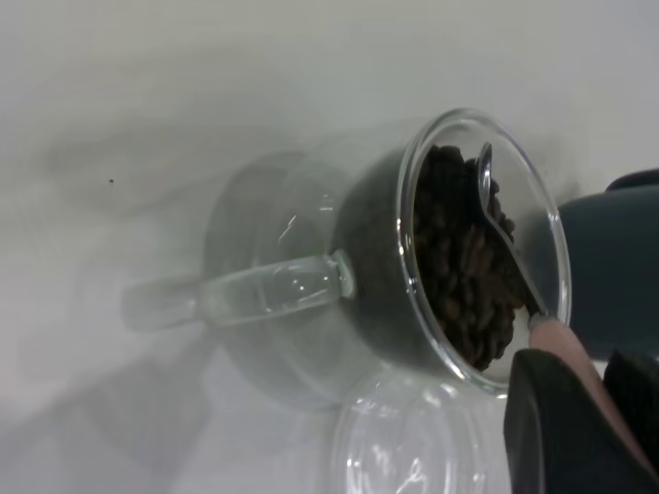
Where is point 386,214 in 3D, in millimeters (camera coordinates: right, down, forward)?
(13, -11, 169)

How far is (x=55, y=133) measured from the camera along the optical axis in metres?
0.19

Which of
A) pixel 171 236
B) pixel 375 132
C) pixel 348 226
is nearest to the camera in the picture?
pixel 348 226

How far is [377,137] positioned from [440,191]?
0.11 meters

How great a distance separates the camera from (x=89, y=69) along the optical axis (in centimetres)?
20.2

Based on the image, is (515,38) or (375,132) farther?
(515,38)

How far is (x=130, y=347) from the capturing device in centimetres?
19.4

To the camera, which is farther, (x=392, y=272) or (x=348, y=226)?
(x=348, y=226)

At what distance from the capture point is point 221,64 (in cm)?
23.8

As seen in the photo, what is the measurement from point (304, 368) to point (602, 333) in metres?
0.17

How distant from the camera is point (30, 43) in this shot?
0.627 feet

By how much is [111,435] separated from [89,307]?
3.8cm

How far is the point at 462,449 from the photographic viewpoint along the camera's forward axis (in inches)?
11.35

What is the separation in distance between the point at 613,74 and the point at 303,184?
0.35 m

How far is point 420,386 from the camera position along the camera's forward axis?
276 mm

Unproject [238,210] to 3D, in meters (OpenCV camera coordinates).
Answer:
(-0.036, -0.016, 0.230)

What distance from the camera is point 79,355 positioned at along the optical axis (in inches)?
7.23

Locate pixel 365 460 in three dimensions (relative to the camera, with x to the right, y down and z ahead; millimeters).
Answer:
(11, 81, 248)

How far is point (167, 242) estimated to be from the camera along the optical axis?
0.21m

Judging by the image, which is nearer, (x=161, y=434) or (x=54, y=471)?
(x=54, y=471)

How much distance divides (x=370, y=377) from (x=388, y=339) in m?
0.08

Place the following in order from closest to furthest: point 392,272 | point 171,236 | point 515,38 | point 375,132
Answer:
1. point 392,272
2. point 171,236
3. point 375,132
4. point 515,38

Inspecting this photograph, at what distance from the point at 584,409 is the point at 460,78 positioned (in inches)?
11.23
